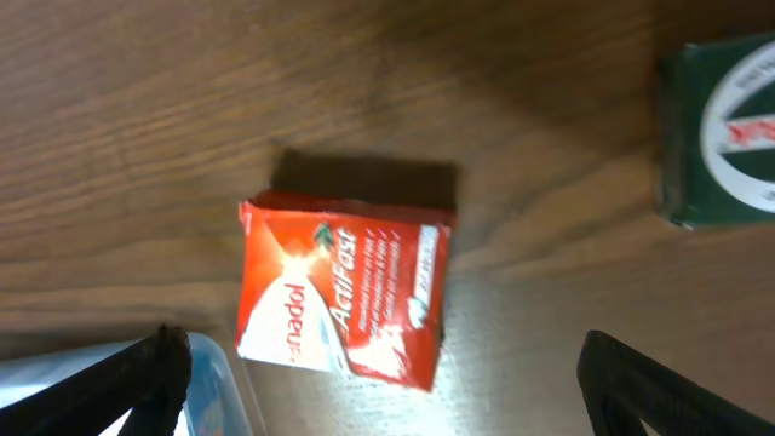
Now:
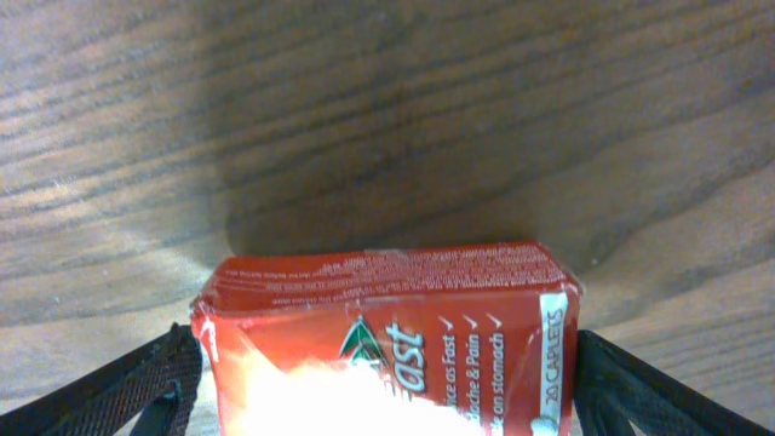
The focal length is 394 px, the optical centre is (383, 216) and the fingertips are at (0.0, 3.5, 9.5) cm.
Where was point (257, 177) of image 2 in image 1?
[303, 151]
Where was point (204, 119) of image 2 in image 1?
[276, 118]
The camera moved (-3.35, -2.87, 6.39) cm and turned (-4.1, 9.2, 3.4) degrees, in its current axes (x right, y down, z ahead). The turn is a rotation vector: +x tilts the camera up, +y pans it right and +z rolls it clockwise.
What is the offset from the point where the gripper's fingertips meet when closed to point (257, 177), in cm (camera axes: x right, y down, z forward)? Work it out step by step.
In image 1: (303, 151)
Lens distortion: small
With the camera's turn undone = (303, 151) rotated by (4.1, -9.2, -3.4) degrees = (228, 125)
Parallax in y = 125 - 177 = -52 px
Pixels from centre = 125 - 216 = -91 px
Depth = (focal length · move down - pixels from centre · move ahead) / parallax = (394 · (-2.87) - (-91) · 6.39) / (-52) = (-1130.78 - (-581.49)) / (-52) = -549.29 / (-52) = 10.6 cm
Right of the camera = (x - centre x) · depth / focal length = (257 - 383) · 10.6 / 394 = -3.4 cm
Down from the camera = (y - centre y) · depth / focal length = (177 - 216) · 10.6 / 394 = -1.0 cm
From the fingertips = (right, down, depth) - fingertips = (-3.4, -1.0, 10.6) - (0.0, 3.5, 9.5) = (-3.4, -4.5, 1.1) cm
Between the fingers? no
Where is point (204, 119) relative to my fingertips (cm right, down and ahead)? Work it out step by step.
In image 1: (276, 118)
Lens distortion: small
With the camera's turn undone = (276, 118) rotated by (4.1, -9.2, -3.4) degrees = (194, 89)
Parallax in y = 89 - 119 = -30 px
Pixels from centre = 89 - 216 = -127 px
Depth = (focal length · move down - pixels from centre · move ahead) / parallax = (394 · (-2.87) - (-127) · 6.39) / (-30) = (-1130.78 - (-811.53)) / (-30) = -319.25 / (-30) = 10.6 cm
Right of the camera = (x - centre x) · depth / focal length = (204 - 383) · 10.6 / 394 = -4.8 cm
Down from the camera = (y - centre y) · depth / focal length = (119 - 216) · 10.6 / 394 = -2.6 cm
From the fingertips = (right, down, depth) - fingertips = (-4.8, -2.6, 10.6) - (0.0, 3.5, 9.5) = (-4.8, -6.1, 1.1) cm
Between the fingers? no
